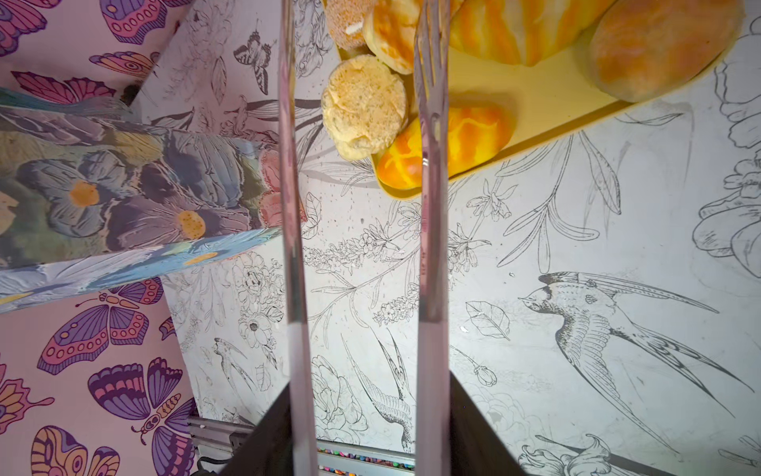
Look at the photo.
> On which side, left or right, of the fingers is the yellow tray at 535,103?
right
> How much further along its pointing direction must the tool tip go to reach the level of the yellow tray at 535,103?
18.6 cm
